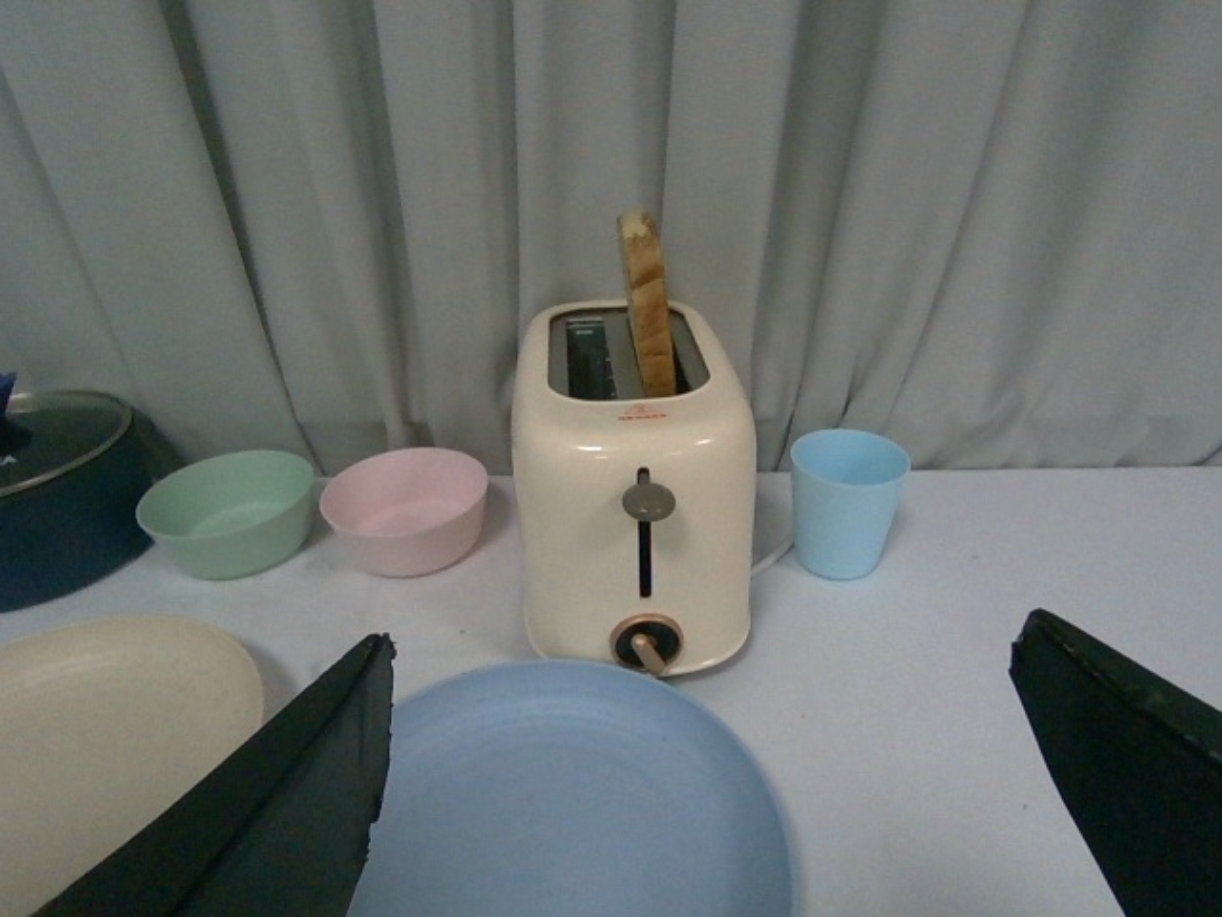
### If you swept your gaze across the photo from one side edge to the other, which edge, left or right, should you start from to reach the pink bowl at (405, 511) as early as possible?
left

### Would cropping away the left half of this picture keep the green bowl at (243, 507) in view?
no

